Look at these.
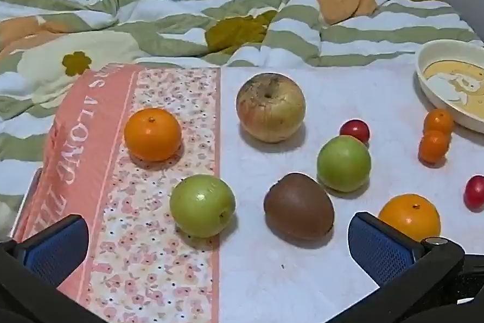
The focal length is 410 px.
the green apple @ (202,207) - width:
5.4 cm.
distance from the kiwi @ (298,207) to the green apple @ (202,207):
7.8 cm.
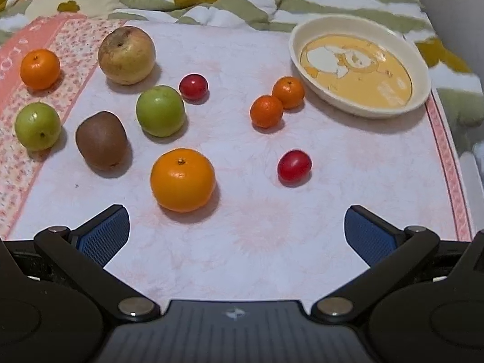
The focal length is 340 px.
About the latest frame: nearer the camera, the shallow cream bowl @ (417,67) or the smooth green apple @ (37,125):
The smooth green apple.
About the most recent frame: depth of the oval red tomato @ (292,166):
32.1 cm.
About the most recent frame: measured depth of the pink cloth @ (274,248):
28.9 cm.
